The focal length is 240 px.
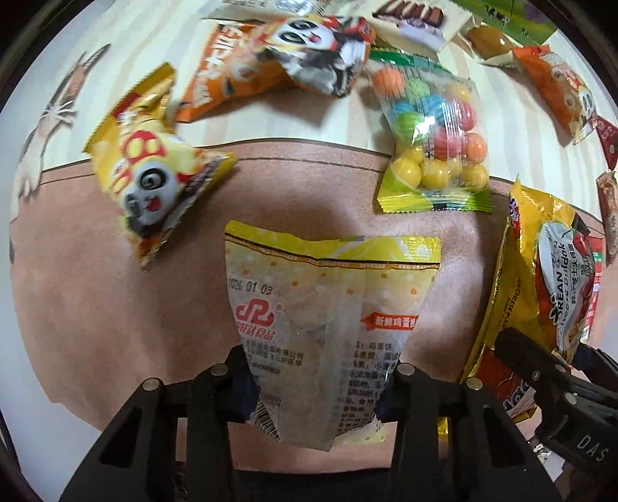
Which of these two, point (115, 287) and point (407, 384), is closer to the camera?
point (407, 384)

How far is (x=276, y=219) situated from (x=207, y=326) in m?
0.083

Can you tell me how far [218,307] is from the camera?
14.2 centimetres

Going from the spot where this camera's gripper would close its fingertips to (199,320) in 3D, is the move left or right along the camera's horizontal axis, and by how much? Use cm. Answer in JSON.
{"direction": "left", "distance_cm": 7.5}

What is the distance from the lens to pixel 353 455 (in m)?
0.139

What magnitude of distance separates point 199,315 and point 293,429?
3.88 inches

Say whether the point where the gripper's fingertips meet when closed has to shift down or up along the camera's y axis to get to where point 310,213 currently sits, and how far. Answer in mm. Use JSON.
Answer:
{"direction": "up", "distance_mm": 64}

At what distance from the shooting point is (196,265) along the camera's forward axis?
14.2cm

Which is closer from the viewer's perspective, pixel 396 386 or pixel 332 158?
pixel 396 386

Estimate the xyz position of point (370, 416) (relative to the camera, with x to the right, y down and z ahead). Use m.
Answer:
(0.021, 0.056, 0.073)

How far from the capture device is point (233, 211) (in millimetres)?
139

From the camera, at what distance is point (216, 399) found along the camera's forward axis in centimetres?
6.0

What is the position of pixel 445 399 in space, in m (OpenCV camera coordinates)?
(0.045, 0.045, 0.061)

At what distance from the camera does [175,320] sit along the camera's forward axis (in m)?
0.142

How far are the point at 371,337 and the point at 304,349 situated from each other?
0.073ft

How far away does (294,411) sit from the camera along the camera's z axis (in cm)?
7.6

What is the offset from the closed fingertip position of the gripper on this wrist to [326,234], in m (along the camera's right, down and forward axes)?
(0.008, -0.052, 0.007)

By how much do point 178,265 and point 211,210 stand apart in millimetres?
44

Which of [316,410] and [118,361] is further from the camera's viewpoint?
[118,361]

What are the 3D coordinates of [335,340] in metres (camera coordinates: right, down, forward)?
(0.008, 0.025, 0.075)

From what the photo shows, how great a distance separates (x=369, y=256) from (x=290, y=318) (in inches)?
1.37

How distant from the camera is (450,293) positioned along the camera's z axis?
0.137 metres

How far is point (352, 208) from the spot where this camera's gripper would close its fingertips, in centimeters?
7.2

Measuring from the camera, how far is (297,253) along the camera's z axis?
8.8cm
